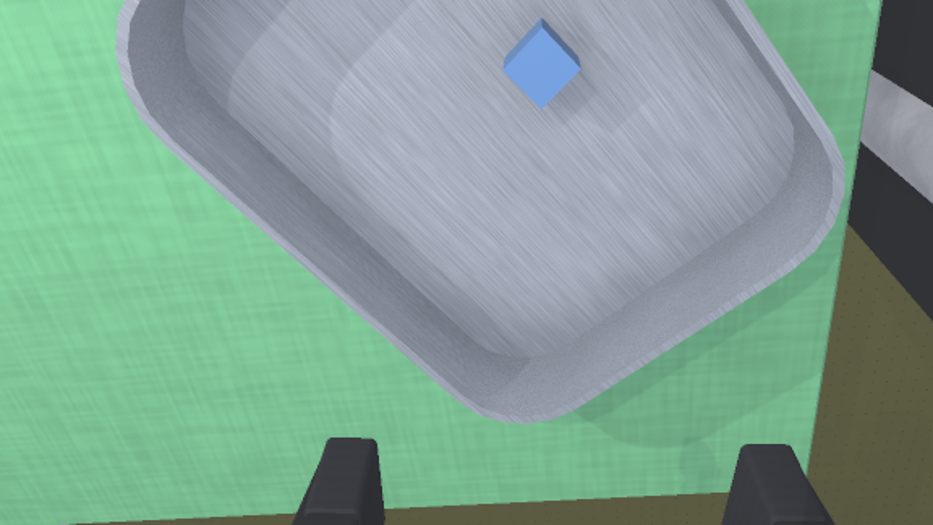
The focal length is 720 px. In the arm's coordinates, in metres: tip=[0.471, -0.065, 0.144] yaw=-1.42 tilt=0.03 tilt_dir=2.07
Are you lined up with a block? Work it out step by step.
Block: at (541, 64)
Spot straight below the gripper: (542, 105)
Gap right in the image ≈ -0.001 m
Gap up in the image ≈ 0.018 m
Image right, in the arm's axes = (cos(yaw), sin(yaw)) = (cos(-1.42), sin(-1.42)) = (0.150, -0.989)
Image up, in the arm's axes = (-sin(yaw), cos(yaw)) = (0.989, 0.150)
Move = gap right × image right + gap up × image up = -0.001 × (0.150, -0.989) + 0.018 × (0.989, 0.150) = (0.018, 0.004) m
Goal = tip + move = (0.471, -0.065) + (0.018, 0.004) = (0.489, -0.061) m
Distance to move = √(0.018² + 0.004²) = 0.018 m
Lined up (within 0.02 m)? 0.018 < 0.02, so yes
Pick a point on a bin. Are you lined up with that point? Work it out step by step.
Bin: at (468, 170)
Spot straight below the gripper: (542, 105)
Gap right in the image ≈ -0.037 m
Gap up in the image ≈ -0.041 m
Image right, in the arm's axes = (cos(yaw), sin(yaw)) = (cos(-1.42), sin(-1.42)) = (0.150, -0.989)
Image up, in the arm's axes = (-sin(yaw), cos(yaw)) = (0.989, 0.150)
Move = gap right × image right + gap up × image up = -0.037 × (0.150, -0.989) + (-0.041) × (0.989, 0.150) = (-0.046, 0.030) m
Goal = tip + move = (0.471, -0.065) + (-0.046, 0.030) = (0.425, -0.035) m
Distance to move = √((-0.046)² + 0.030²) = 0.055 m
Lined up (within 0.02 m)? 0.055 ≥ 0.02, so no
